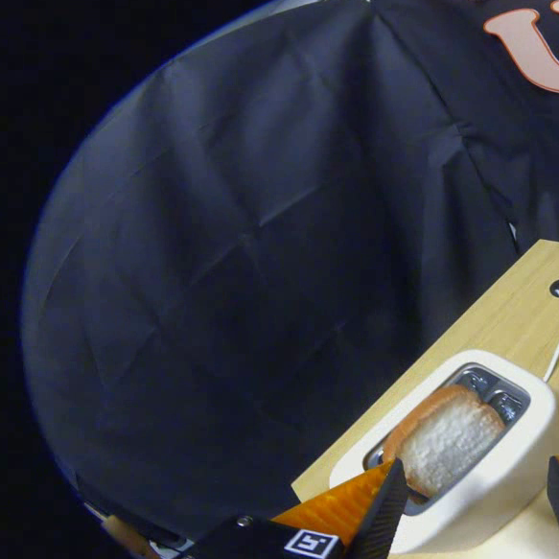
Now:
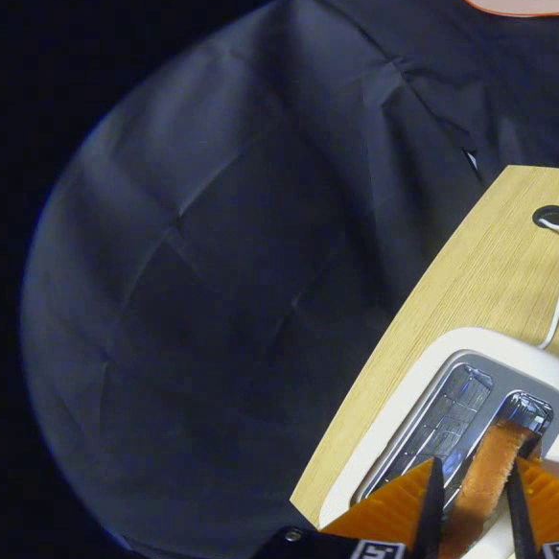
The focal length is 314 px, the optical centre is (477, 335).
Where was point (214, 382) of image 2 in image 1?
[245, 376]
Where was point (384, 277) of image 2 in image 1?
[418, 321]
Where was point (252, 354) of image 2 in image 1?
[288, 362]
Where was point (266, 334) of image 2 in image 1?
[305, 347]
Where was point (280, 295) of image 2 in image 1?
[326, 318]
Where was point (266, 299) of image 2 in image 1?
[313, 318]
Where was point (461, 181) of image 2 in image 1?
[499, 248]
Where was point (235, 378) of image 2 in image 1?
[266, 378]
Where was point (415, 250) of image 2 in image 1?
[450, 303]
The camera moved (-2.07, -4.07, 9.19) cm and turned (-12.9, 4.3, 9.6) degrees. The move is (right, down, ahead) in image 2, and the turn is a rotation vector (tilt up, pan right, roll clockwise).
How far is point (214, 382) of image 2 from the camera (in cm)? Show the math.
In image 1: (245, 376)
Lens distortion: too large to triangulate
Estimated depth ~ 52.0 cm
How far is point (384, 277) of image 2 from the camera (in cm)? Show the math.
In image 1: (418, 321)
Lens distortion: too large to triangulate
Estimated depth ~ 82.6 cm
